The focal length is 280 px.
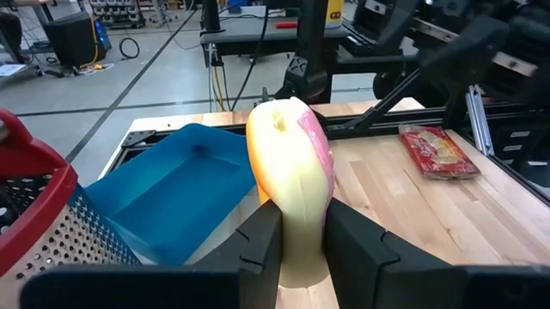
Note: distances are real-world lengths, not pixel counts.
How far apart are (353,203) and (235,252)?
0.424 m

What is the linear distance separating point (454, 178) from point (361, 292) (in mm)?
527

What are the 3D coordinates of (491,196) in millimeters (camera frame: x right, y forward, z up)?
(360, 462, -66)

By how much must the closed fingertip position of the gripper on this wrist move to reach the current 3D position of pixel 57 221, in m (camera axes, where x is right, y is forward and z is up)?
(-0.170, 0.090, -0.027)

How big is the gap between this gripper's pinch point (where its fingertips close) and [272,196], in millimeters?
24

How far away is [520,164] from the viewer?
27.90 inches

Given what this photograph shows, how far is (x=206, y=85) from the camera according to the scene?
120.00 inches

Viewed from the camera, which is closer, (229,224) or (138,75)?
(229,224)

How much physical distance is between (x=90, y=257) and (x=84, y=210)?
39 millimetres

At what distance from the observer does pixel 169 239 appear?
0.340 metres

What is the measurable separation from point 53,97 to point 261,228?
379.4cm

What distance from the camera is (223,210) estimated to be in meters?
0.428

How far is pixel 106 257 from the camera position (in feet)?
0.829

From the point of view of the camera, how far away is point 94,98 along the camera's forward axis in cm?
289.1

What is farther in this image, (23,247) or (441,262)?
(23,247)

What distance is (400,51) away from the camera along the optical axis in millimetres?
885

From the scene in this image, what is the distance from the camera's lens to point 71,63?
3468 mm

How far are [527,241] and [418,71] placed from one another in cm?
34.3

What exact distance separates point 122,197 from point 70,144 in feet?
7.286

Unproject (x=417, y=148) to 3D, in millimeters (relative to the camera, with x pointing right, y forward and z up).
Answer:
(279, 552, 16)

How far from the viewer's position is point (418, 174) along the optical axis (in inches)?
20.20

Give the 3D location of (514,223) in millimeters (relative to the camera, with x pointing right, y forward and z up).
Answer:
(357, 414, -100)

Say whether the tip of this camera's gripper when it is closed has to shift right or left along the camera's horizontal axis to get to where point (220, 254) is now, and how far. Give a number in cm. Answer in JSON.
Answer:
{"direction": "left", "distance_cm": 2.3}

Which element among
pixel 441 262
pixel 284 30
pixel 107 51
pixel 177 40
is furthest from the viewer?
pixel 177 40

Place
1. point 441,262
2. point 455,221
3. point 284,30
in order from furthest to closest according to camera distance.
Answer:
point 284,30 → point 455,221 → point 441,262

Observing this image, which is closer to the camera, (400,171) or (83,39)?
(400,171)

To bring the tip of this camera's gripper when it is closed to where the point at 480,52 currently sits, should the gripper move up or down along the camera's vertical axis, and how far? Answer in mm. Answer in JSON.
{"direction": "up", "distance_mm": 110}
